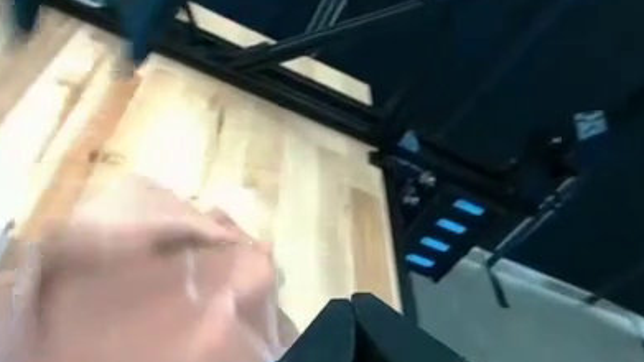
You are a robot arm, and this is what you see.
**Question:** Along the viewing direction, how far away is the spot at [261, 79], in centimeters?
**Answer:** roughly 73.6 centimeters

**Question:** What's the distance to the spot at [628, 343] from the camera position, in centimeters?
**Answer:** roughly 222.8 centimeters

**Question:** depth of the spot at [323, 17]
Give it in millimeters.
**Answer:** roughly 1427 millimeters

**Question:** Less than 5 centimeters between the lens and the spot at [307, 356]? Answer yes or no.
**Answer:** no

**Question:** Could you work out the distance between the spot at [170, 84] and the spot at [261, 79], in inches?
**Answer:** roughly 5.5 inches

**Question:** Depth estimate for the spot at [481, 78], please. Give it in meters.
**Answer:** roughly 1.428 meters

